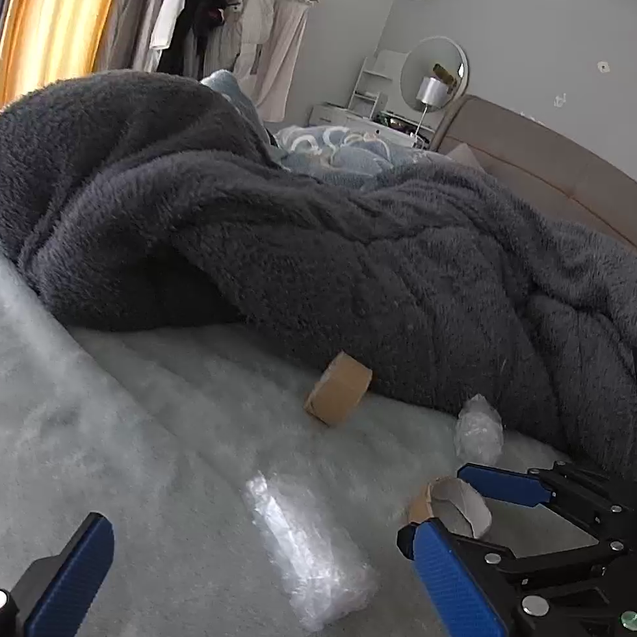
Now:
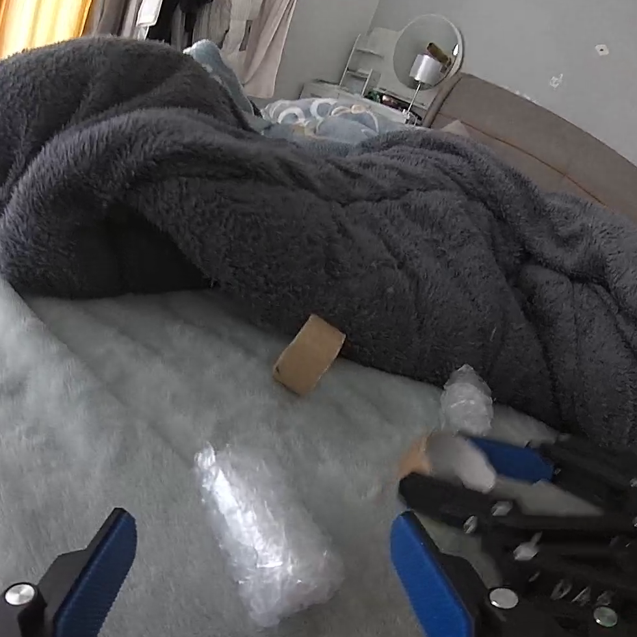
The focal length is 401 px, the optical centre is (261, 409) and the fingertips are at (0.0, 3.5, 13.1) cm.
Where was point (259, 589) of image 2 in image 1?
[311, 598]
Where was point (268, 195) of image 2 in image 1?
[301, 238]
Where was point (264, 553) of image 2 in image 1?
[314, 567]
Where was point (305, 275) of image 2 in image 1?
[334, 315]
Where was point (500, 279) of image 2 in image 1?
[510, 312]
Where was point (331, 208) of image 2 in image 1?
[355, 249]
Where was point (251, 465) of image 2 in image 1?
[298, 492]
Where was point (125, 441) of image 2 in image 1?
[179, 469]
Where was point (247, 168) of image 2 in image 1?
[281, 212]
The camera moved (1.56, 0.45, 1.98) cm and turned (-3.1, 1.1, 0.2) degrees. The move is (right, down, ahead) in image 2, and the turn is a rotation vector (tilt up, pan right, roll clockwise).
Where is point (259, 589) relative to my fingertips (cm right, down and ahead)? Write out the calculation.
Match in image 1: (311, 598)
Lens distortion: too large to triangulate
Depth by eye ≈ 11.3 cm
Right of the camera ≈ -0.1 cm
Down from the camera ≈ 5.5 cm
From the fingertips = (right, down, depth) − fingertips = (-0.1, 5.5, 11.3) − (0.0, 3.5, 13.1) = (-0.1, 2.0, -1.8) cm
Is that point where the fingertips would close? maybe
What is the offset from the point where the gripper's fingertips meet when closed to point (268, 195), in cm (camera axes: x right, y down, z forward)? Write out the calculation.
Match in image 1: (301, 238)
Lens distortion: too large to triangulate
Depth by eye ≈ 20.3 cm
Right of the camera ≈ 0.4 cm
Down from the camera ≈ -12.1 cm
From the fingertips = (right, down, depth) − fingertips = (0.4, -12.1, 20.3) − (0.0, 3.5, 13.1) = (0.4, -15.6, 7.2) cm
Is that point where the fingertips would close? no
